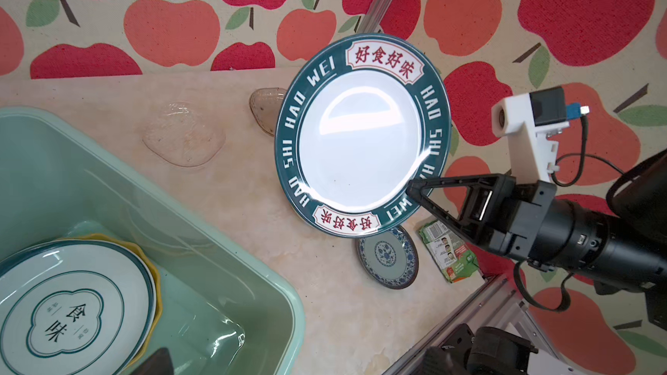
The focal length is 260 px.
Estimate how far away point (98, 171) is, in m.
0.271
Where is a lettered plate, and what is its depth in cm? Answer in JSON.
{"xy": [363, 129], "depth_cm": 26.1}
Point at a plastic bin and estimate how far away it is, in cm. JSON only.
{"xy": [32, 184], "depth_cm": 29.5}
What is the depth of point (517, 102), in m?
0.238
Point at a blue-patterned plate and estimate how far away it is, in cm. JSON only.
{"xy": [386, 251], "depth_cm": 56.3}
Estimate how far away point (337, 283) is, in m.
0.495
